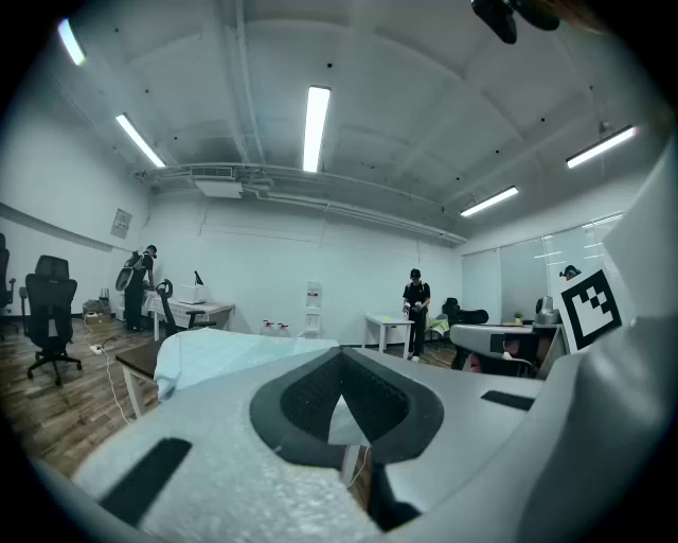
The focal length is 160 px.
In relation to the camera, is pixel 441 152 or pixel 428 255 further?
pixel 428 255

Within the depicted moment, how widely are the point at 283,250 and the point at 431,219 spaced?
147.92 inches

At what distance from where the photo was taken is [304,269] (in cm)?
302.8

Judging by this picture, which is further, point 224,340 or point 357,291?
point 357,291

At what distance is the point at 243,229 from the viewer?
2845 mm

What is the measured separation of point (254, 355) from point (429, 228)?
12.130 ft

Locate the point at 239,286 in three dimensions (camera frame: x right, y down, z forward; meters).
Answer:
(-1.836, 0.328, 2.697)

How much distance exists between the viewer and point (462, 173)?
2575 mm

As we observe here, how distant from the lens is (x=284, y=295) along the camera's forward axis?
9.429 feet

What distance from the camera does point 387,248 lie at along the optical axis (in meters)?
3.518

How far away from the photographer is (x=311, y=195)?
3.045 m

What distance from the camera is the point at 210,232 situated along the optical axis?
266.5 cm

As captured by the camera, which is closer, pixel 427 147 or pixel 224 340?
pixel 224 340

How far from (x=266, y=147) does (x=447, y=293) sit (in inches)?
206.29

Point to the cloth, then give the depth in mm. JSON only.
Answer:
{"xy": [228, 360], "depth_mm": 676}

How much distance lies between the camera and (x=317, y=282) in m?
2.910

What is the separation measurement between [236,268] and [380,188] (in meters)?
3.320

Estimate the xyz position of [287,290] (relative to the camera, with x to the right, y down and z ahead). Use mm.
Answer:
(-955, 389, 2899)
